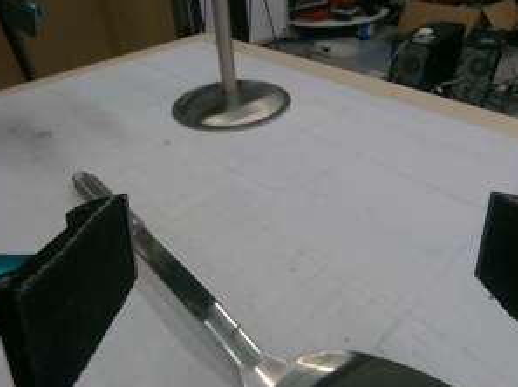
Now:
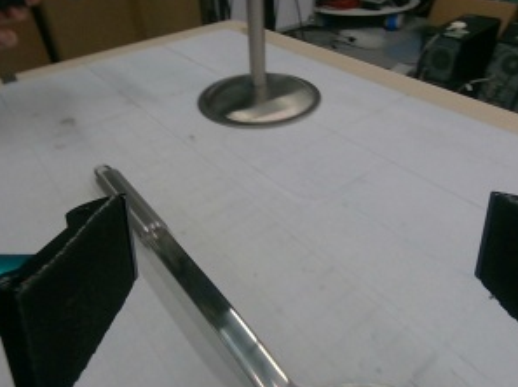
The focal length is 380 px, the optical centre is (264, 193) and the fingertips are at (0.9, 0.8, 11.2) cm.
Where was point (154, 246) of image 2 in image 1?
[134, 243]
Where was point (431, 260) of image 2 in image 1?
[395, 240]
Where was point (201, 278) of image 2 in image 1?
[179, 269]
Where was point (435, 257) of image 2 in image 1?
[398, 236]
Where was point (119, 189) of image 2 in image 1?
[97, 193]
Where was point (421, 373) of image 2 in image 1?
[385, 339]
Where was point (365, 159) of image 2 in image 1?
[333, 153]
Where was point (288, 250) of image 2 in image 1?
[261, 239]
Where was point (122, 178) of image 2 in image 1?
[100, 183]
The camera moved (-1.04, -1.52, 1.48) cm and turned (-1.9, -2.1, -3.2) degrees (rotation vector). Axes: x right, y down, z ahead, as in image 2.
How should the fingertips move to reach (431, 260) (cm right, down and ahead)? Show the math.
Same point in image 1: (395, 240)
Lens distortion: small
Corrected for the turn = (395, 240) rotated by (1.9, 2.1, 3.2) degrees = (408, 235)
Shift in y = 235 - 260 = -25 px
Pixels from centre = 235 - 193 = 42 px
Depth = (focal length * move down - pixels from centre * move ahead) / shift = (380 * (-1.52) - 42 * 1.48) / (-25) = (-577.6 - 62.16) / (-25) = -639.76 / (-25) = 25.6 cm
Right of the camera ~ 11.4 cm
Down from the camera ~ 4.5 cm
Offset = (right, down, depth) - fingertips = (11.4, 4.5, 25.6) - (0.9, 0.8, 11.2) = (10.5, 3.7, 14.4) cm
Between the fingers? no
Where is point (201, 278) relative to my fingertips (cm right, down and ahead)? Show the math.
Same point in image 1: (179, 269)
Lens distortion: small
Corrected for the turn = (179, 269) rotated by (1.9, 2.1, 3.2) degrees = (190, 251)
Shift in y = 251 - 278 = -27 px
Pixels from centre = 251 - 193 = 58 px
Depth = (focal length * move down - pixels from centre * move ahead) / shift = (380 * (-1.52) - 58 * 1.48) / (-27) = (-577.6 - 85.84) / (-27) = -663.44 / (-27) = 24.6 cm
Right of the camera = (x - centre x) * depth / focal length = (201 - 264) * 24.6 / 380 = -4.1 cm
Down from the camera = (y - centre y) * depth / focal length = (278 - 193) * 24.6 / 380 = 5.5 cm
Offset = (right, down, depth) - fingertips = (-4.1, 5.5, 24.6) - (0.9, 0.8, 11.2) = (-5.0, 4.7, 13.4) cm
Between the fingers? no
